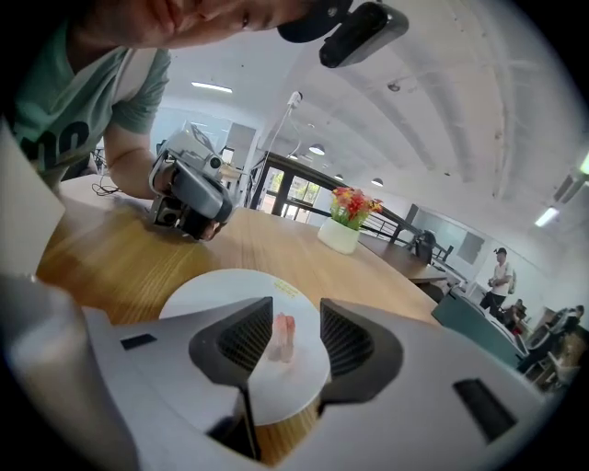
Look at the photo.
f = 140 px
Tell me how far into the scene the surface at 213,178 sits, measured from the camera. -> Approximately 0.191 m.
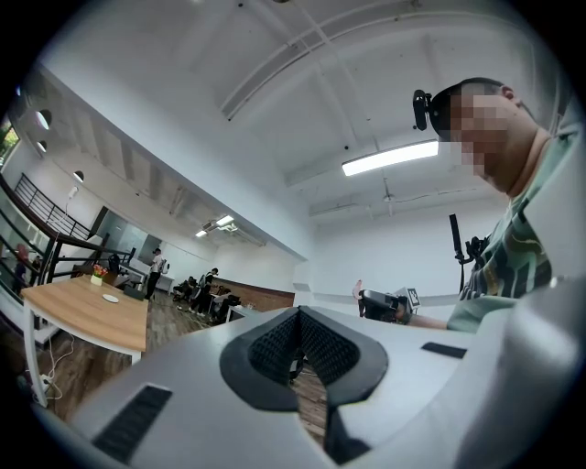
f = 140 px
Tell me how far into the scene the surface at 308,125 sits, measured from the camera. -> Approximately 1.685 m.
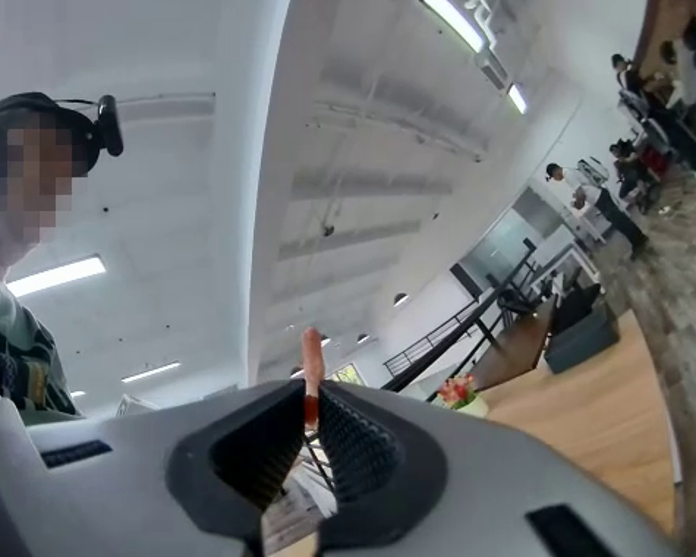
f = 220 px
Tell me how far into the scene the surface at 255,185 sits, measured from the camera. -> Approximately 1.050 m.
